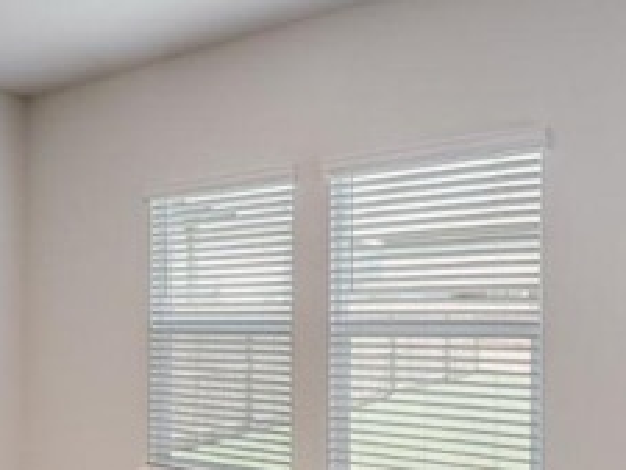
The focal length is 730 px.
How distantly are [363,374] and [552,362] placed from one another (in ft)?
2.60

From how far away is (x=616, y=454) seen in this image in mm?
2505

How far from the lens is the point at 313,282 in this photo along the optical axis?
10.7 feet

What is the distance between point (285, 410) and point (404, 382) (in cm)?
62

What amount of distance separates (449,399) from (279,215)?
3.75 ft

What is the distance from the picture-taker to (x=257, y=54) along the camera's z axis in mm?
3539

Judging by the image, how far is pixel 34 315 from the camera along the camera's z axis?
4280 mm

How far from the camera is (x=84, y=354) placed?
4.02m

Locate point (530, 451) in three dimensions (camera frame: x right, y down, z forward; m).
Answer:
(0.78, 0.80, 2.66)

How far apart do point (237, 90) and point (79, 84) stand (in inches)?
46.0

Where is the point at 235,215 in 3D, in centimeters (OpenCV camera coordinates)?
(-39, -8, 356)

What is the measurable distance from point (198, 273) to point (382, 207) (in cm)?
107

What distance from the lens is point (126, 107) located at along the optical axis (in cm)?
400

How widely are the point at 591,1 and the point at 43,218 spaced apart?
309 cm

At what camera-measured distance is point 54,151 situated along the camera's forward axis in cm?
430

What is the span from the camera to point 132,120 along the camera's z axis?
397 cm

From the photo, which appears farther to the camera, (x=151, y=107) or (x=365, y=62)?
(x=151, y=107)

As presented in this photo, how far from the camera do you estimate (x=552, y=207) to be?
271 cm

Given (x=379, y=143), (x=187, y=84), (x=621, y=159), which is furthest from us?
(x=187, y=84)

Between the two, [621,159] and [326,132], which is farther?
[326,132]

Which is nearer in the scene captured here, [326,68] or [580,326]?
[580,326]

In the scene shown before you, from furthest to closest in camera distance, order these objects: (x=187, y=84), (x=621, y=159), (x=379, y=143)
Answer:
(x=187, y=84), (x=379, y=143), (x=621, y=159)

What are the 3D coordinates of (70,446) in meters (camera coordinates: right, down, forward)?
(-1.40, 1.22, 4.01)
